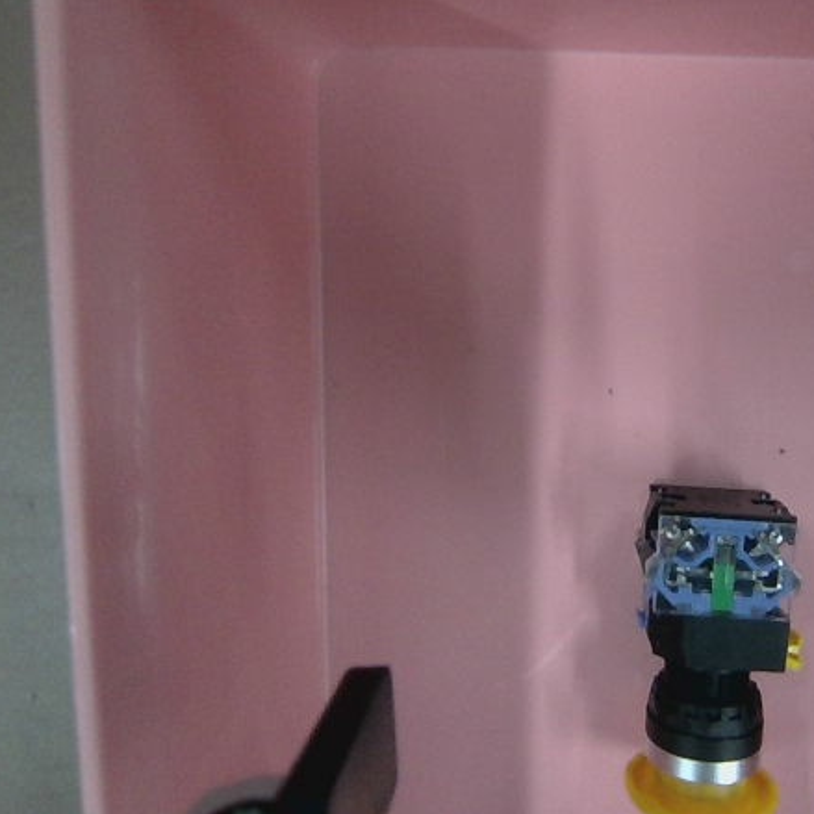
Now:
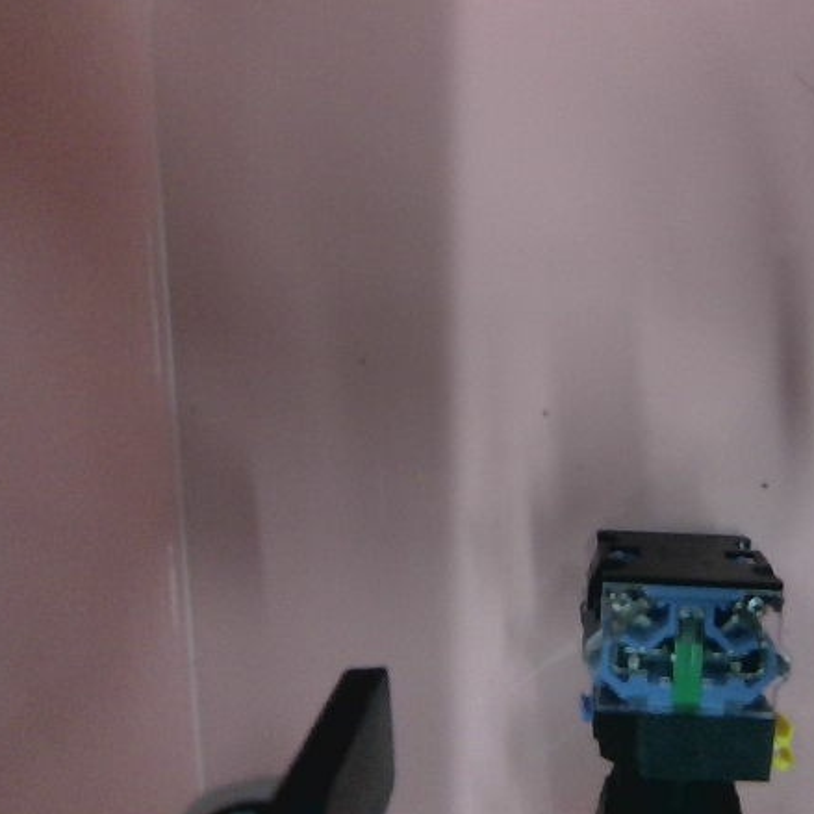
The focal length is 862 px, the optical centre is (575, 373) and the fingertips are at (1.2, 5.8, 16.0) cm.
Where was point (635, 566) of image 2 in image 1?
[682, 505]
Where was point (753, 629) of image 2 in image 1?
[774, 553]
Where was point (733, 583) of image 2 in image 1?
[759, 518]
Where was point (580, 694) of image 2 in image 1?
[636, 611]
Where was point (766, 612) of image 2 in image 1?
[783, 544]
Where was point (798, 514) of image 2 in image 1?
[807, 475]
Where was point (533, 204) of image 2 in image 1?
[607, 231]
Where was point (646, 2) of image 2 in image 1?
[696, 78]
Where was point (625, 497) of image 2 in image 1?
[672, 460]
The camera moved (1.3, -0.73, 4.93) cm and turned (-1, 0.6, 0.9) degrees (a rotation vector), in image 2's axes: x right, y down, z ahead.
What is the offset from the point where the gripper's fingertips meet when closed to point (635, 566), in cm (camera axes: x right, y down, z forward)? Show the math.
Match in image 1: (682, 505)
Lens distortion: small
Without the rotation = (682, 505) rotated by (1, -0.6, -0.9) degrees = (675, 488)
Disparity in y = 488 − 566 = -78 px
Pixels from centre = 488 − 373 = 115 px
Depth = (focal length × move down − pixels from centre × move ahead) / disparity = (862 × (-0.73) − 115 × 4.93) / (-78) = (-629.26 − 566.95) / (-78) = -1196.21 / (-78) = 15.3 cm
Right of the camera = (x − centre x) × depth / focal length = (635 − 575) × 15.3 / 862 = 1.1 cm
Down from the camera = (y − centre y) × depth / focal length = (566 − 373) × 15.3 / 862 = 3.4 cm
Offset = (right, down, depth) − fingertips = (1.1, 3.4, 15.3) − (1.2, 5.8, 16.0) = (-0.1, -2.4, -0.7) cm
Between the fingers? no
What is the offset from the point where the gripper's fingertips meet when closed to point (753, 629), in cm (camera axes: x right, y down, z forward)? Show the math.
Match in image 1: (774, 553)
Lens distortion: small
Without the rotation = (774, 553) rotated by (1, -0.6, -0.9) degrees = (767, 534)
Disparity in y = 534 − 629 = -95 px
Pixels from centre = 534 − 373 = 161 px
Depth = (focal length × move down − pixels from centre × move ahead) / disparity = (862 × (-0.73) − 161 × 4.93) / (-95) = (-629.26 − 793.73) / (-95) = -1422.99 / (-95) = 15.0 cm
Right of the camera = (x − centre x) × depth / focal length = (753 − 575) × 15.0 / 862 = 3.1 cm
Down from the camera = (y − centre y) × depth / focal length = (629 − 373) × 15.0 / 862 = 4.5 cm
Offset = (right, down, depth) − fingertips = (3.1, 4.5, 15.0) − (1.2, 5.8, 16.0) = (1.9, -1.3, -1.0) cm
Between the fingers? maybe
